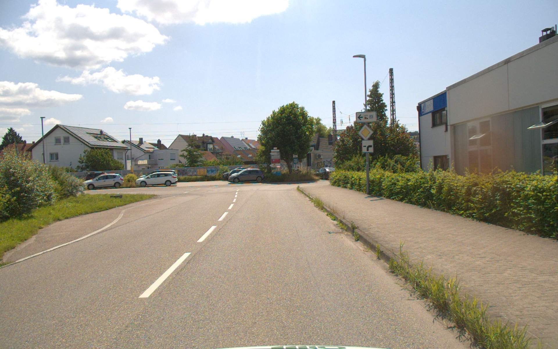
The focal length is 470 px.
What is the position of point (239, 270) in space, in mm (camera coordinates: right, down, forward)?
(-687, 1457, 7260)

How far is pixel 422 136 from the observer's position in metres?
34.5

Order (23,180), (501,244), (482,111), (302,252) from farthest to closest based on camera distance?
(23,180), (482,111), (302,252), (501,244)

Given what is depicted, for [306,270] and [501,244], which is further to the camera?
[501,244]

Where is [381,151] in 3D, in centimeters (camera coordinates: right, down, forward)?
(759, -149, 3636)

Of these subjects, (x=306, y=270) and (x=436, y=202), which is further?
(x=436, y=202)

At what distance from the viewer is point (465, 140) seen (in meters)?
18.7

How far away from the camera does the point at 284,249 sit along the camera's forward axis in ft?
30.2

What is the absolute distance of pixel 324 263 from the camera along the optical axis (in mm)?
7751

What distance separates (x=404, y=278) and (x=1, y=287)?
5883mm

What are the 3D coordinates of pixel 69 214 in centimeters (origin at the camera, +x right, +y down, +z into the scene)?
(-957, 181, 2098)

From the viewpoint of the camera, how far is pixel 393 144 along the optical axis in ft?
121

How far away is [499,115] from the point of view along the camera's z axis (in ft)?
51.3

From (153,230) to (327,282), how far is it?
325 inches

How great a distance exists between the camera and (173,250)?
940 centimetres

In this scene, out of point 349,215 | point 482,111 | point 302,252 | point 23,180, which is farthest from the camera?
point 23,180

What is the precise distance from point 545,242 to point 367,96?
35875mm

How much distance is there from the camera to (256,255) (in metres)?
8.58

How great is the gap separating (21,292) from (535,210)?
8733mm

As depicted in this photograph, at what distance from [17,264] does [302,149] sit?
1856 inches

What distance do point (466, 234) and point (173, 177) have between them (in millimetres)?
45864

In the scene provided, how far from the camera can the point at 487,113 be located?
16.3 metres

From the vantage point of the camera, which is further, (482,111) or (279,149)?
(279,149)
